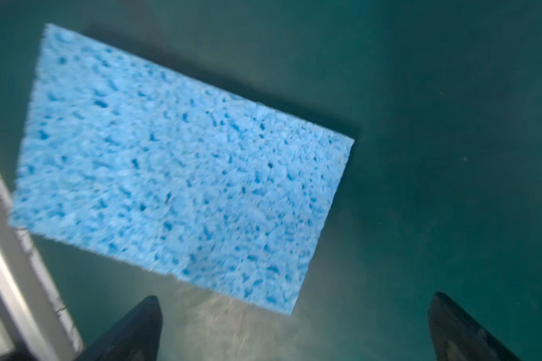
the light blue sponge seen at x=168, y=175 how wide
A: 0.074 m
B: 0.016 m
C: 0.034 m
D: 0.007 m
A
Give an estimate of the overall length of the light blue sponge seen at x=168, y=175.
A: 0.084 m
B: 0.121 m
B
